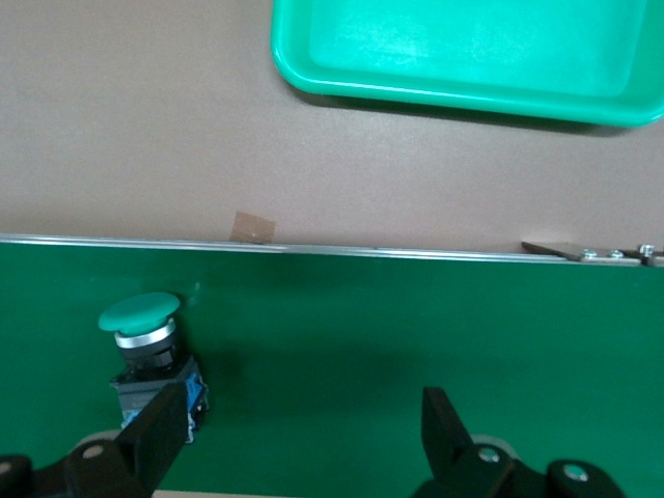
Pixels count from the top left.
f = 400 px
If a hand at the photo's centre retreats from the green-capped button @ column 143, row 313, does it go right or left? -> Right
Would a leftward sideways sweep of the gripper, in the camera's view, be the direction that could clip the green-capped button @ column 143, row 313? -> Yes
